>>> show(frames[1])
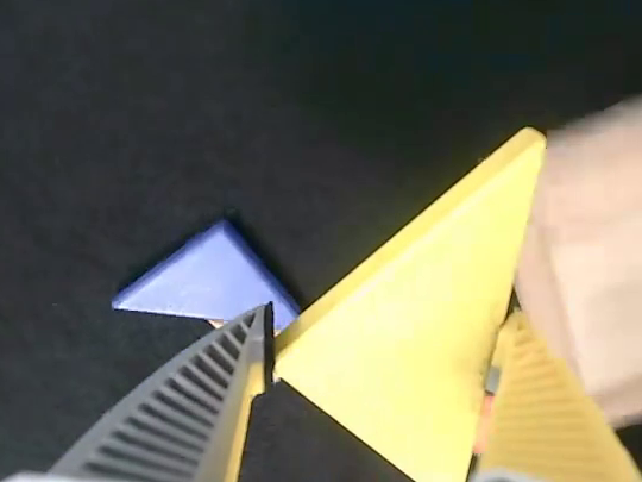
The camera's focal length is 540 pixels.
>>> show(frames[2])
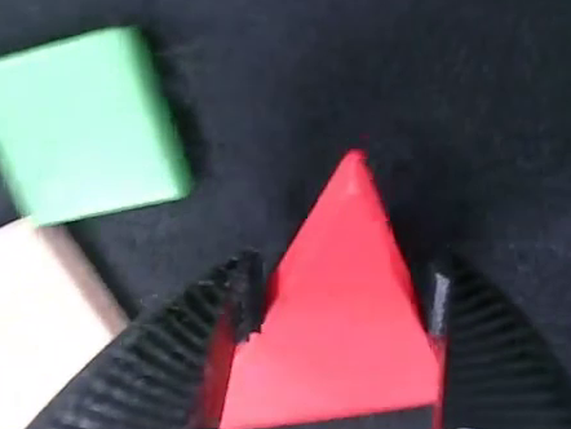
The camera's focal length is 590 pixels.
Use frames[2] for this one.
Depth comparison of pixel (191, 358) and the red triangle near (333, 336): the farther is the red triangle near (333, 336).
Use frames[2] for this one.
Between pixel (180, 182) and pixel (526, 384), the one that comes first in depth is pixel (526, 384).
